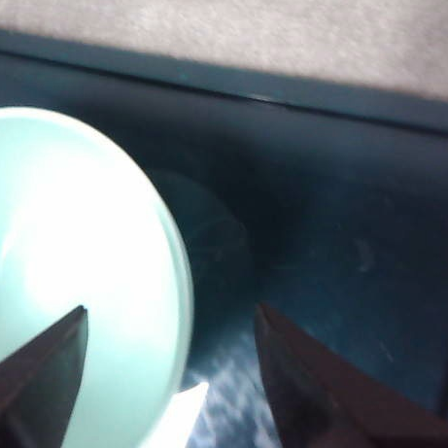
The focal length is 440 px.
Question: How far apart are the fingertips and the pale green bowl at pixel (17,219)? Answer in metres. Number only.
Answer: 0.095

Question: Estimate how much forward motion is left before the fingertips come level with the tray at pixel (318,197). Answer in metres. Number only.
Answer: 0.046

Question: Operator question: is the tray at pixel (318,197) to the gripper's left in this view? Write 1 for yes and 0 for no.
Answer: 0

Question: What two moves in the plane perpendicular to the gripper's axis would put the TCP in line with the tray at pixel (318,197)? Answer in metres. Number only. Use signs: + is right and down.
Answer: (0.053, -0.020)

